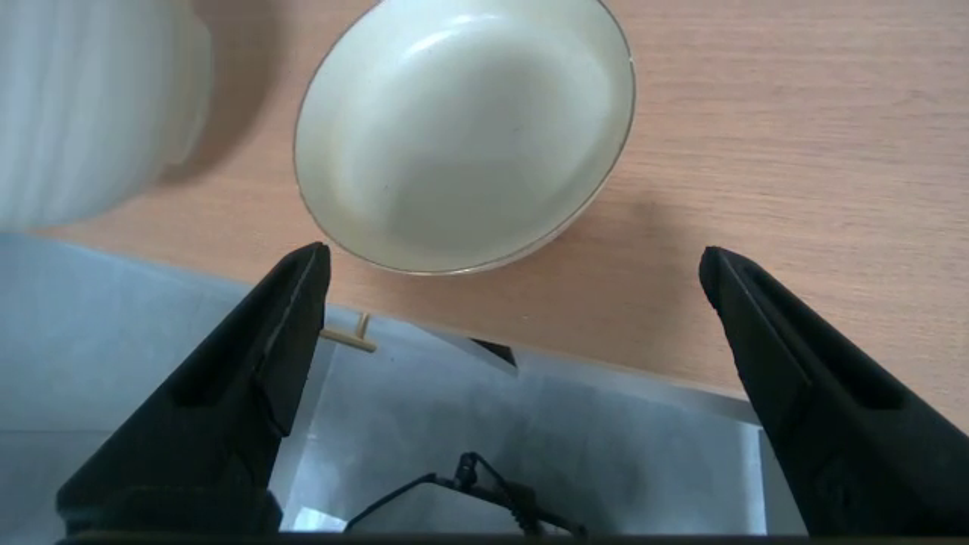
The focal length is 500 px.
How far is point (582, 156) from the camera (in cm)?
21.9
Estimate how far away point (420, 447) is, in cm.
98.5
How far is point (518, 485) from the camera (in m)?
0.91
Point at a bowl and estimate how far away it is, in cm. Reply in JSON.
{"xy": [465, 114], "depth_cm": 24.2}
